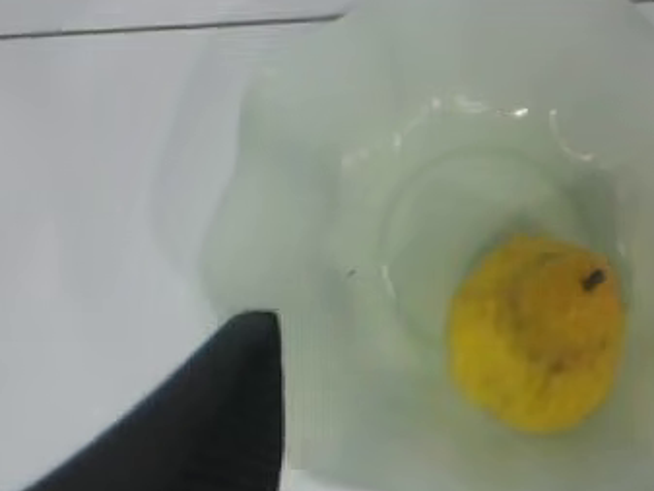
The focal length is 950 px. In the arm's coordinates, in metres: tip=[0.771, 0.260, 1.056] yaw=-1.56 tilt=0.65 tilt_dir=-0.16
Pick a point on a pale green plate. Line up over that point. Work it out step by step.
Pale green plate: pixel (486, 101)
Where the gripper would land: (386, 386)
Offset right in the picture ≈ 0.039 m
Offset up in the picture ≈ 0.120 m
Picture right, in the arm's axes = (cos(yaw), sin(yaw)) = (cos(-1.56), sin(-1.56)) = (0.011, -1.000)
Picture up, in the arm's axes = (-sin(yaw), cos(yaw)) = (1.000, 0.011)
Move = offset right * picture right + offset up * picture up = 0.039 * (0.011, -1.000) + 0.120 * (1.000, 0.011) = (0.120, -0.038) m
New position = tip + move = (0.771, 0.260) + (0.120, -0.038) = (0.891, 0.222) m
Distance to move = sqrt(0.120^2 + (-0.038)^2) = 0.126 m
Lined up to begin with (within 0.02 m)? 0.126 >= 0.02, so no
